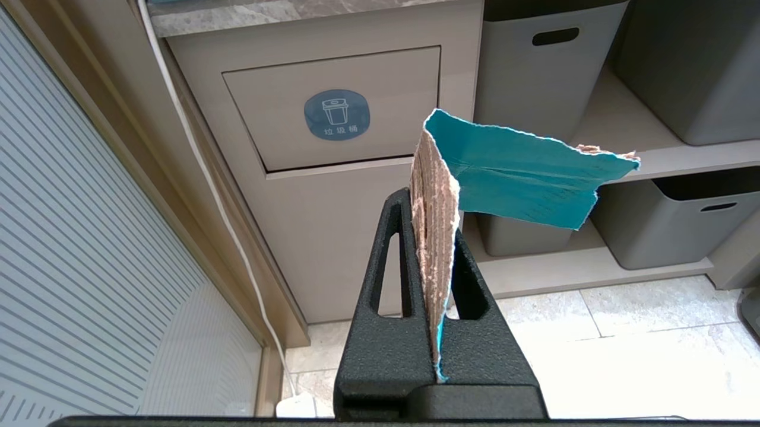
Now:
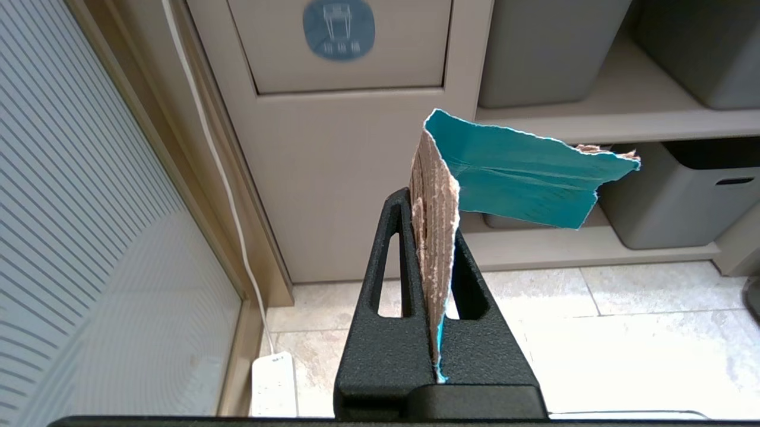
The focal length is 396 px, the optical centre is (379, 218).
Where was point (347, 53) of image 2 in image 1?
[346, 134]
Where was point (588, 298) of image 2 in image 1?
[588, 319]
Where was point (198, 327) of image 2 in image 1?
[225, 385]
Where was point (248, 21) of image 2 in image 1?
[255, 117]
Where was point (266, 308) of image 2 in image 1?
[284, 350]
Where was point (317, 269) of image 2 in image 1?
[330, 309]
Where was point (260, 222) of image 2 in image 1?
[275, 278]
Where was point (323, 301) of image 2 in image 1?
[337, 338]
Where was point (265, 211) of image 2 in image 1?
[279, 265]
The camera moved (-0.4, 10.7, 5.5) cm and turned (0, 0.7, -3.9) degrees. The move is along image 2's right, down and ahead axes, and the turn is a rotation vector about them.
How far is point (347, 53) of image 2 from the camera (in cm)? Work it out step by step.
In image 1: (346, 134)
Lens distortion: small
Without the rotation = (346, 134) rotated by (0, -0.7, 3.9) degrees = (347, 132)
Disparity in y = 132 - 53 = 79 px
Pixels from centre = 132 - 218 = -86 px
Depth = (focal length * move down - pixels from centre * move ahead) / disparity = (396 * 10.7 - (-86) * 5.5) / 79 = (4237.2 - (-473)) / 79 = 4710.2 / 79 = 59.6 cm
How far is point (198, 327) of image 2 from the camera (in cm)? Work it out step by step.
In image 1: (225, 385)
Lens distortion: small
Without the rotation = (225, 385) rotated by (0, -0.7, 3.9) degrees = (208, 375)
Disparity in y = 375 - 327 = 48 px
Pixels from centre = 375 - 218 = 157 px
Depth = (focal length * move down - pixels from centre * move ahead) / disparity = (396 * 10.7 - 157 * 5.5) / 48 = (4237.2 - 863.5) / 48 = 3373.7 / 48 = 70.3 cm
